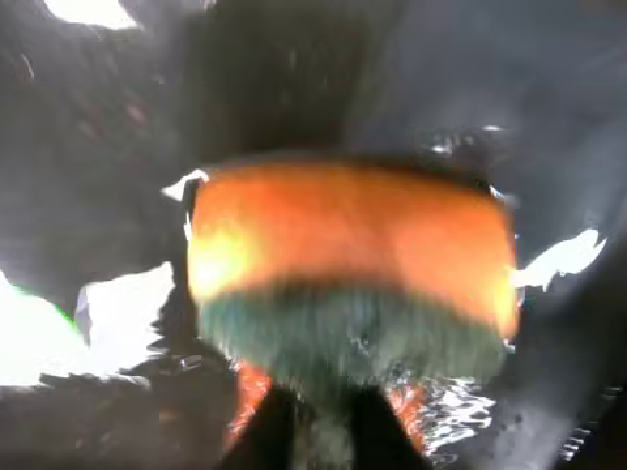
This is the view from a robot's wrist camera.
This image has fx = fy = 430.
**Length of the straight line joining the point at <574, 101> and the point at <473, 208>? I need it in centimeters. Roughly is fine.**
3

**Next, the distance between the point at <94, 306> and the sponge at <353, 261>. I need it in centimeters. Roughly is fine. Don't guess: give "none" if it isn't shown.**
5

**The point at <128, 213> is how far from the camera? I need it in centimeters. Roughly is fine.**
8

